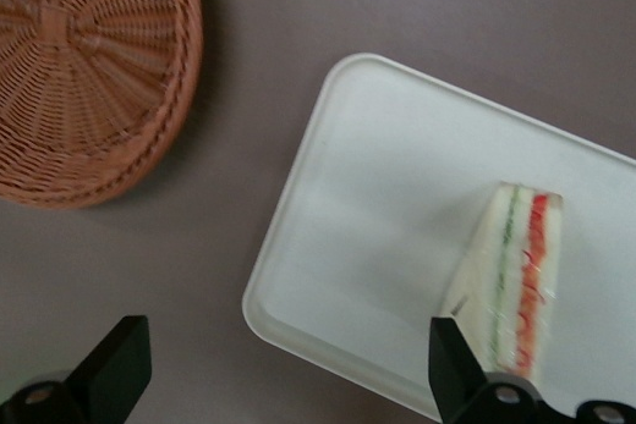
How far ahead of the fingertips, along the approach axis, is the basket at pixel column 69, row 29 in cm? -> 25.7 centimetres
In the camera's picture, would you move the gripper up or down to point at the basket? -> Up
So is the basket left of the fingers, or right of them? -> Left
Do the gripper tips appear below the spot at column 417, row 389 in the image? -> No
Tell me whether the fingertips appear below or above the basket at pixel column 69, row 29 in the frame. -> Below
